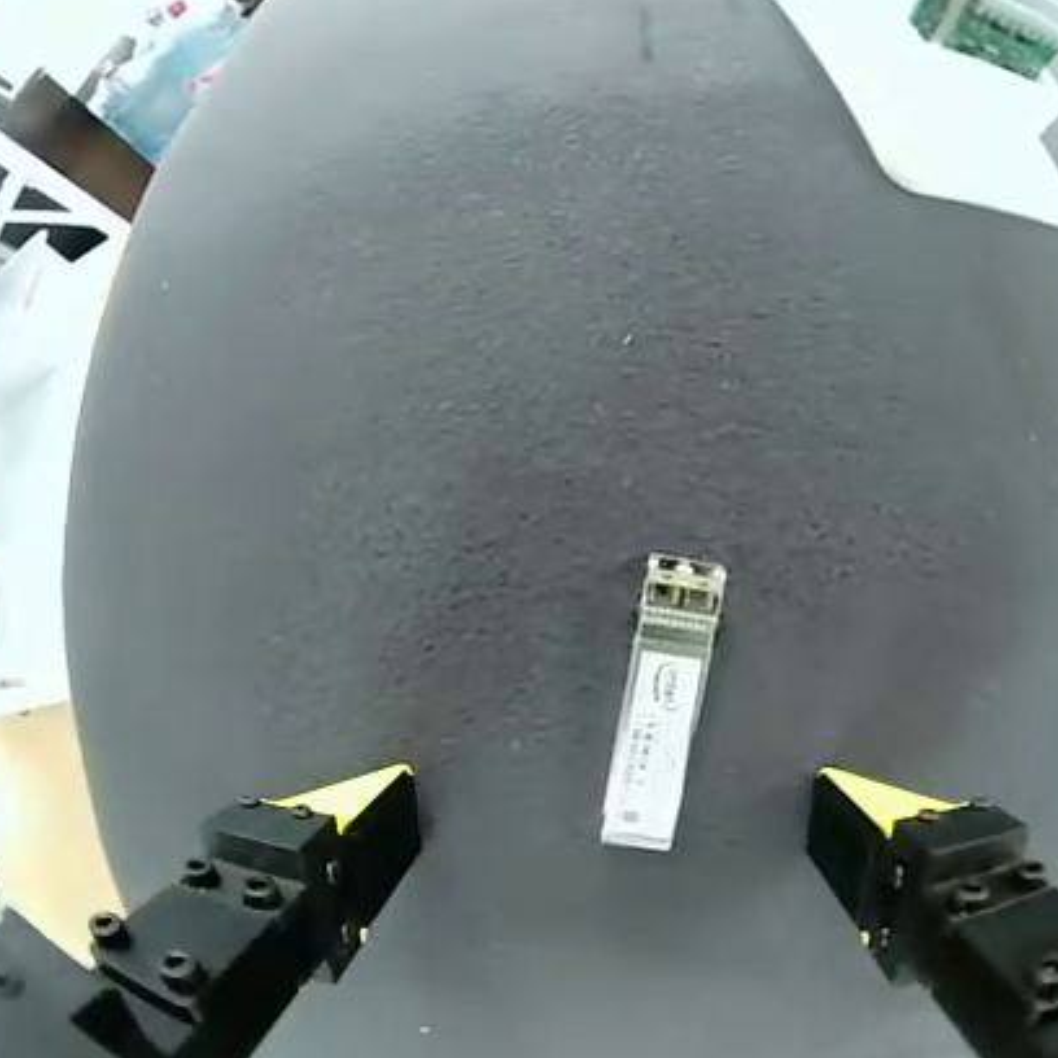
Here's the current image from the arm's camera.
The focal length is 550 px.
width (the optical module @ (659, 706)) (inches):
0.6
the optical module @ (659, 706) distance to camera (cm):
9.8
